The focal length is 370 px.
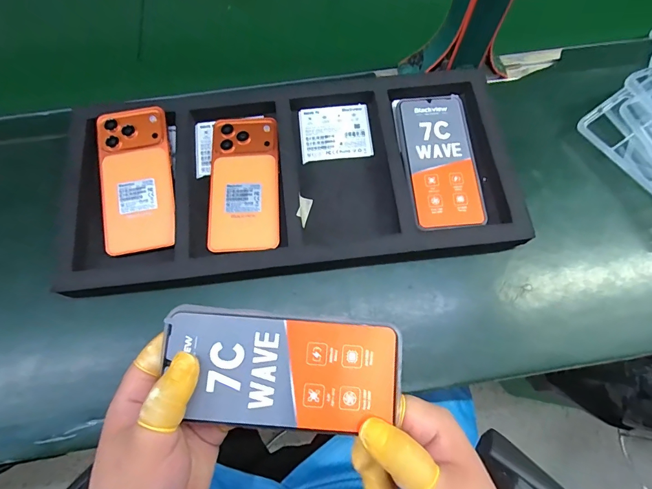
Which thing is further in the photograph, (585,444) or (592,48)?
(585,444)

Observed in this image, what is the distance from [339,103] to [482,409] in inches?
37.62

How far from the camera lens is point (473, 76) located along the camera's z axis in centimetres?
44.4

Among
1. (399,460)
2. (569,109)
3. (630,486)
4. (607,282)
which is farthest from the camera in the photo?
(630,486)

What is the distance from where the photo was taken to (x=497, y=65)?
48.6 centimetres

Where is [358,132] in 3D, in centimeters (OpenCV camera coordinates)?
(3.9, -13.4, 44.6)

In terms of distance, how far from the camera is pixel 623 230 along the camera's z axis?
1.410 ft

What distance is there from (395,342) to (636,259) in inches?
13.30

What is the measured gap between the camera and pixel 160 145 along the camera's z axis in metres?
0.42

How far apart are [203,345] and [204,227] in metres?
0.17

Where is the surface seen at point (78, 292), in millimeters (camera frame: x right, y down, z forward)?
(-241, 46, 363)

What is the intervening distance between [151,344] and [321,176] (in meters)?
0.25

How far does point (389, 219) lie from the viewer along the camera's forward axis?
0.40 m

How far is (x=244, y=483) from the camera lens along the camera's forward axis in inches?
15.82

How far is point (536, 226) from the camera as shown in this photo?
1.401 ft

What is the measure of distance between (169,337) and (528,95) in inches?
19.58

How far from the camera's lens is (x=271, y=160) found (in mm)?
425

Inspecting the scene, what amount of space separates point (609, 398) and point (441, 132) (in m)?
0.52

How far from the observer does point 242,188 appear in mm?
412

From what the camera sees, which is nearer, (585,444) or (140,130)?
(140,130)

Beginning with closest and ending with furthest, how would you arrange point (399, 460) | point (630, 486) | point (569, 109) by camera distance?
point (399, 460) → point (569, 109) → point (630, 486)

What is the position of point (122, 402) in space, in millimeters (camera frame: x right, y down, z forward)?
(-141, 109, 259)

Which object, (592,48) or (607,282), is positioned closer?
(607,282)
